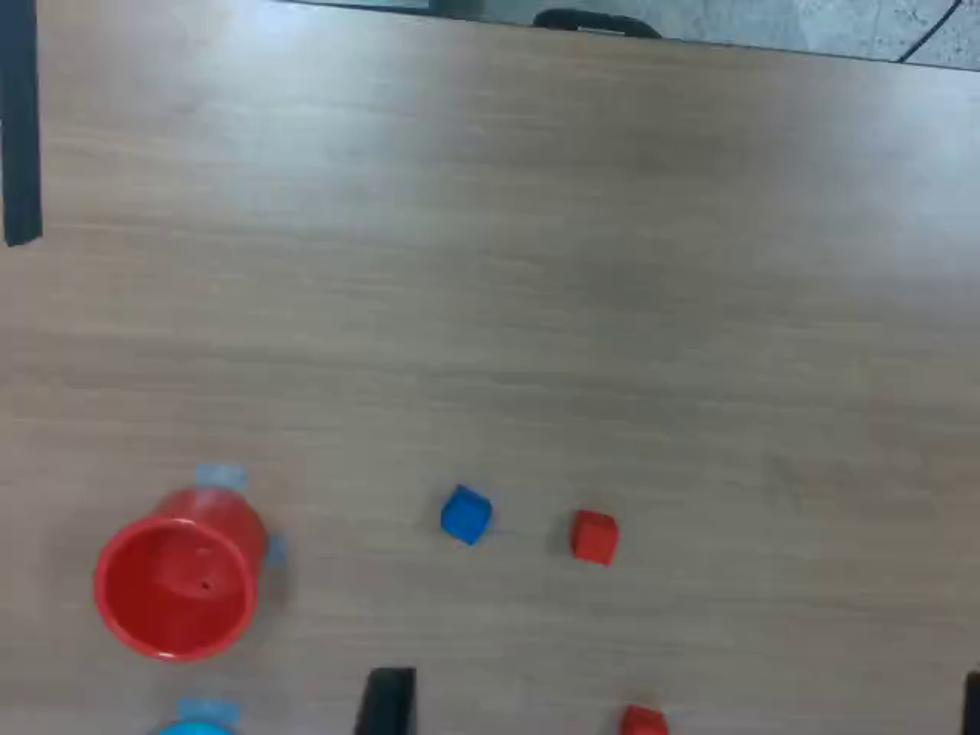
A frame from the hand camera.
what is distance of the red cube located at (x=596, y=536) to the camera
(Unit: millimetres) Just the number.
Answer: 618
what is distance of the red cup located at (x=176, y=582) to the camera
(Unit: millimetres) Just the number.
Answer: 635
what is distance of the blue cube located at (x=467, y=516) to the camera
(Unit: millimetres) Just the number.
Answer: 608
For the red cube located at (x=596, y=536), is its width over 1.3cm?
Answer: Yes.
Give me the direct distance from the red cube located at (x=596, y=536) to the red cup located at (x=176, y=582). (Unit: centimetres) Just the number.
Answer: 28.4
